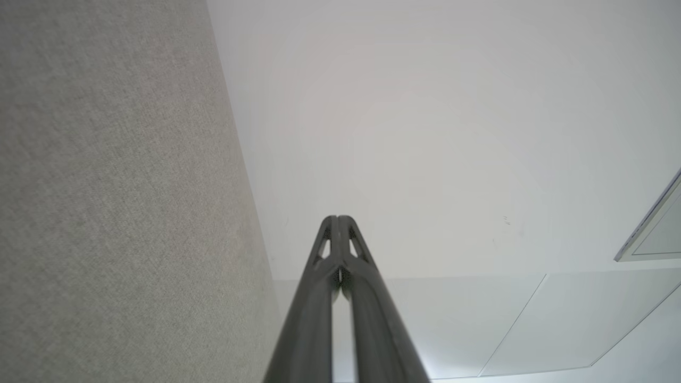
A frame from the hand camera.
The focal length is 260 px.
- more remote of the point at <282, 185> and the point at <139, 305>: the point at <282, 185>
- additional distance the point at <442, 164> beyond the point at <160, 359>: 42.0 cm
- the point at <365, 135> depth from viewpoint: 57.9 cm
